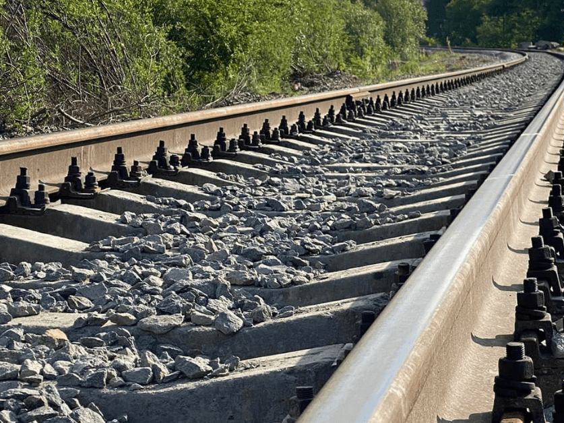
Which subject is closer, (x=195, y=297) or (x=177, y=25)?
(x=195, y=297)

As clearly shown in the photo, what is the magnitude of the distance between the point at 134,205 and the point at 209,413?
2804 mm

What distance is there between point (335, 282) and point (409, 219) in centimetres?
129

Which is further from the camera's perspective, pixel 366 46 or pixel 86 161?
pixel 366 46

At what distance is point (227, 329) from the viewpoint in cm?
290

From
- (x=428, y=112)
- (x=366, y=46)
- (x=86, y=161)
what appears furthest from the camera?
(x=366, y=46)

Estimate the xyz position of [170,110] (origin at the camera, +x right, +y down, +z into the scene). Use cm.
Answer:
(-125, -114, 1090)

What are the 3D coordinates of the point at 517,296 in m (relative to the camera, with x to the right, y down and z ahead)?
(0.60, 0.21, 2.45)

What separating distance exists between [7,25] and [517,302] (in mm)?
8088

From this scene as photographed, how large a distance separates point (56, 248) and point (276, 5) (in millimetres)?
16267

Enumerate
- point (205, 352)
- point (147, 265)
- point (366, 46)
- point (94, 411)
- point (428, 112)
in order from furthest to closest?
point (366, 46) > point (428, 112) > point (147, 265) > point (205, 352) > point (94, 411)

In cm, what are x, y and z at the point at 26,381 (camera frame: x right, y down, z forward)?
(-68, 45, 257)

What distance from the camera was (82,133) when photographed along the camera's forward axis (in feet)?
18.7

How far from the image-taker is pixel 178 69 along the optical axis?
1308 cm

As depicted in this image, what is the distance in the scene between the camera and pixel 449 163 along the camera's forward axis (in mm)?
7319

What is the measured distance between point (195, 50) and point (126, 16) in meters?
3.18

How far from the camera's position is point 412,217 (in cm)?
478

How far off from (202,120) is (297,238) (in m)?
3.37

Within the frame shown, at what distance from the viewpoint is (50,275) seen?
3.70 metres

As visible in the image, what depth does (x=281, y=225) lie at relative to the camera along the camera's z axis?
4.71m

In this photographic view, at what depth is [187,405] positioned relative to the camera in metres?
2.43

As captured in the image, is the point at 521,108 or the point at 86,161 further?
the point at 521,108

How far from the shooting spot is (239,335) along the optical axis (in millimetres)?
2932
